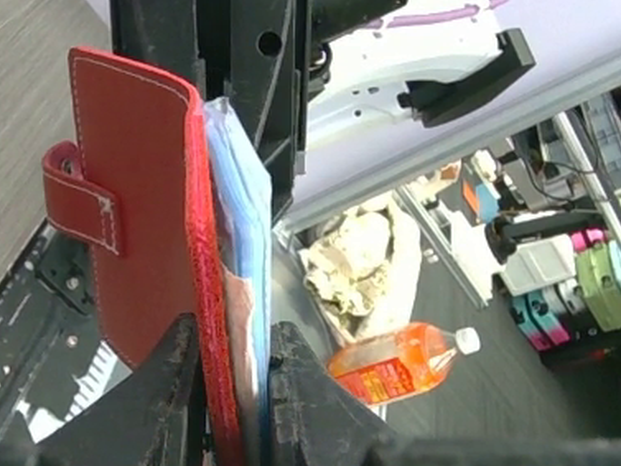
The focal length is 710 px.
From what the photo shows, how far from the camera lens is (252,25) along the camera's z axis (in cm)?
23.0

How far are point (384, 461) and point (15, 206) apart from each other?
65.9cm

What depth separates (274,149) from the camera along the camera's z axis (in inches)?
8.97

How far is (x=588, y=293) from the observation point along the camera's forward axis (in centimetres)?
504.9

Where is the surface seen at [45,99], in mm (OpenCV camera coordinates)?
(-279, -140, 722)

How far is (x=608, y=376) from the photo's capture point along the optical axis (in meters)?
5.827

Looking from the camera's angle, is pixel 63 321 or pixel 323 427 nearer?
pixel 323 427

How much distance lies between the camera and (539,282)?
5.052 m

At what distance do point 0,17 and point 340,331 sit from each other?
2.028 ft

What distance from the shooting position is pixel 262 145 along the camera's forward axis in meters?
0.226

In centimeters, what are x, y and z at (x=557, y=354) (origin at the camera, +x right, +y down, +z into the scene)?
(178.5, 89.2, 538.7)

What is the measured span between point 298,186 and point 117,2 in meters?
0.785

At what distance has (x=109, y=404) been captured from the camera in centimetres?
9.0

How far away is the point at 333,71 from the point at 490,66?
16.3cm

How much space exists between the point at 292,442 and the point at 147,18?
0.180m

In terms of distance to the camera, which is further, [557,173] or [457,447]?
[557,173]

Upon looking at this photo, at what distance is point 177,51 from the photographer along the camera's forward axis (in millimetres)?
225

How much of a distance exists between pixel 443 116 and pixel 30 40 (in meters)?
0.444

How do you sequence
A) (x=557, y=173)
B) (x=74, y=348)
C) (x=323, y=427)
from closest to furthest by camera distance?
1. (x=323, y=427)
2. (x=74, y=348)
3. (x=557, y=173)

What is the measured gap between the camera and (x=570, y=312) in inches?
204.63

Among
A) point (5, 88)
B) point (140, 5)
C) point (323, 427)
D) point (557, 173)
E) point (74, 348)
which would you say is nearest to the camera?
point (323, 427)

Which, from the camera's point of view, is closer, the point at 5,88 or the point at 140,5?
the point at 140,5

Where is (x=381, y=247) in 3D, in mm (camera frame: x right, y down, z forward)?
(103, 22, 1087)
